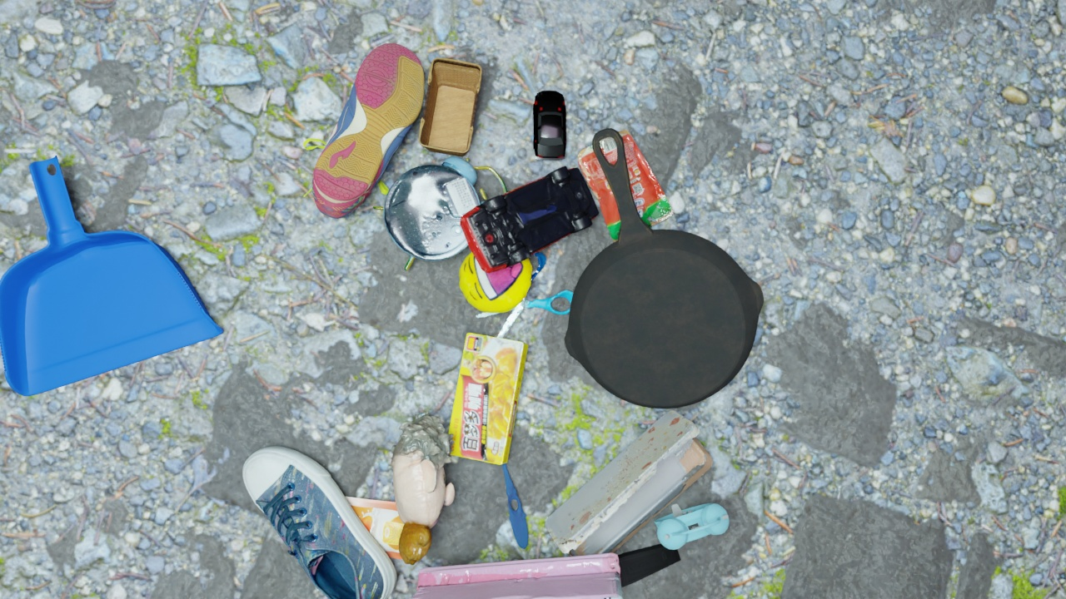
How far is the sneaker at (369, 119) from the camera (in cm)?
94.1
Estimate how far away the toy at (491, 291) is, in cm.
94.6
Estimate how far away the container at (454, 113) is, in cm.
94.8
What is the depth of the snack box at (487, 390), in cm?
94.1
